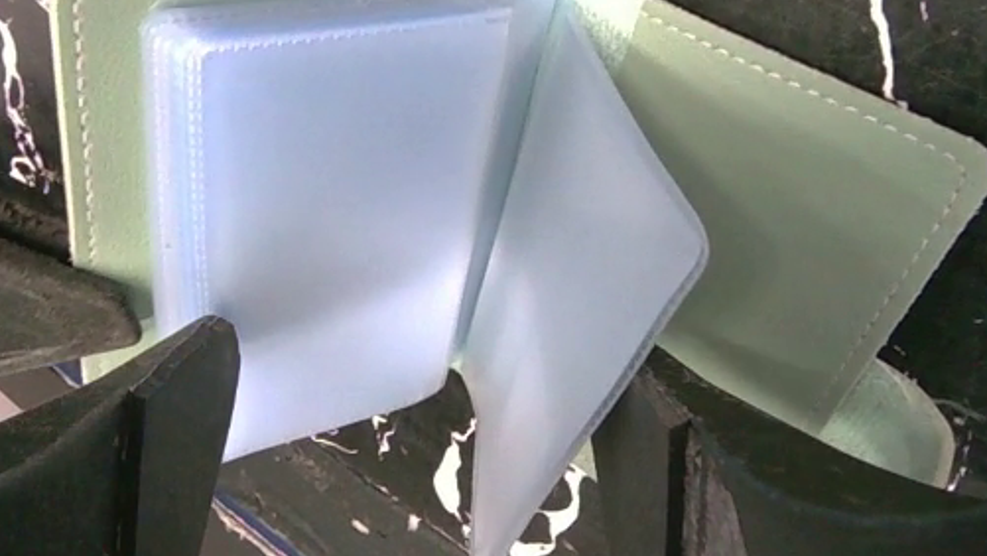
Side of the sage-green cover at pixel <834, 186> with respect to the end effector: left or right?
Right.
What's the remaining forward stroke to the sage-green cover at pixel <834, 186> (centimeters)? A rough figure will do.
1 cm.
